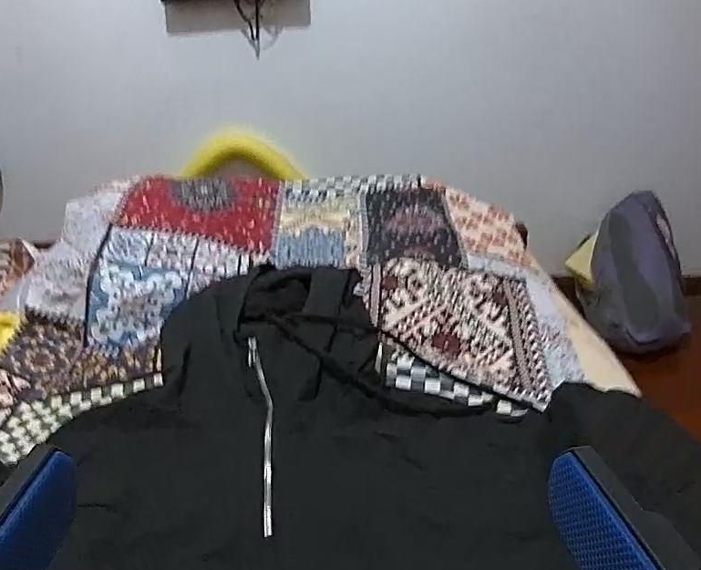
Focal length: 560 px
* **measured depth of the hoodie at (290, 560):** 0.351 metres
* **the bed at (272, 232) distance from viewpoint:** 0.865 metres
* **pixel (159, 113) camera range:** 1.528 metres
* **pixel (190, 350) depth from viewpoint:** 0.544 metres
